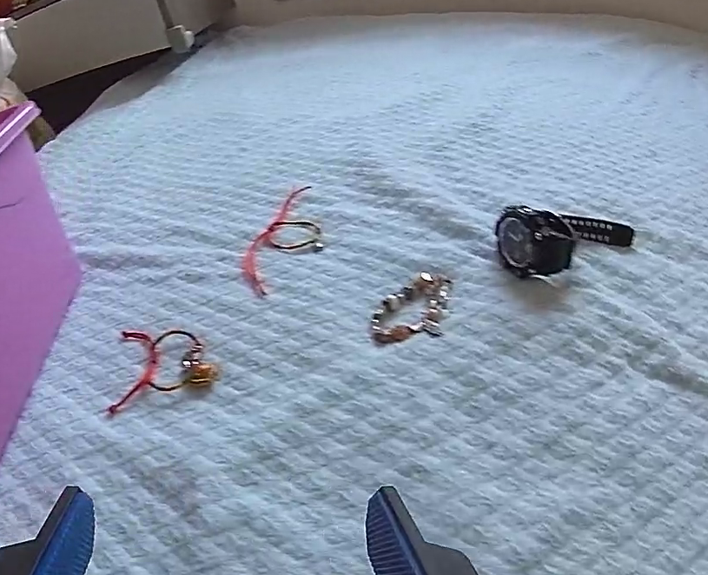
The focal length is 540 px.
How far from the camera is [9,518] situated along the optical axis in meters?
0.276

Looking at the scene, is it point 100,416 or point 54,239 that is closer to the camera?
point 100,416

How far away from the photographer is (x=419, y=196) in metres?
0.508

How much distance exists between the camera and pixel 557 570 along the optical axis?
23.6 cm

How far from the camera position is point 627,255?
426mm

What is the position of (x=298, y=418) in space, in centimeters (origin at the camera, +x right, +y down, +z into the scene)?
(-3.4, 8.1, 32.5)

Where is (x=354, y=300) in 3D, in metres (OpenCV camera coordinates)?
(0.000, 0.010, 0.413)

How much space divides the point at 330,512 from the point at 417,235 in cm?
26.9

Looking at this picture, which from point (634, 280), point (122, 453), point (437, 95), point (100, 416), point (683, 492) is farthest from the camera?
point (437, 95)

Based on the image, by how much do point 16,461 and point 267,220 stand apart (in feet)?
1.047

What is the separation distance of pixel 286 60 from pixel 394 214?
0.628 m

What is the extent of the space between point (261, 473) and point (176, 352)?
0.136 metres

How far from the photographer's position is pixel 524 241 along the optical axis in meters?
0.405

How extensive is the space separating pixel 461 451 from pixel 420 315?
12.0cm

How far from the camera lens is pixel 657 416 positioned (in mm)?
301

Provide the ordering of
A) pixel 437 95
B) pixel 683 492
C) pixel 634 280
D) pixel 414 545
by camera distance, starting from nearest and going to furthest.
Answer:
1. pixel 414 545
2. pixel 683 492
3. pixel 634 280
4. pixel 437 95

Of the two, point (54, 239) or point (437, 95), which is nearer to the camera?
point (54, 239)

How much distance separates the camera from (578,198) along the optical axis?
1.637 feet

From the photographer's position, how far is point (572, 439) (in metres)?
0.297

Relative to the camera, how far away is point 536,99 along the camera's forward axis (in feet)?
2.304

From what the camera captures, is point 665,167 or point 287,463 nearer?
point 287,463

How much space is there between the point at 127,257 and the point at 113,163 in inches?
10.65

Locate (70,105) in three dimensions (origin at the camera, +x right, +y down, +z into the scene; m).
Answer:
(-0.621, -0.449, 1.064)
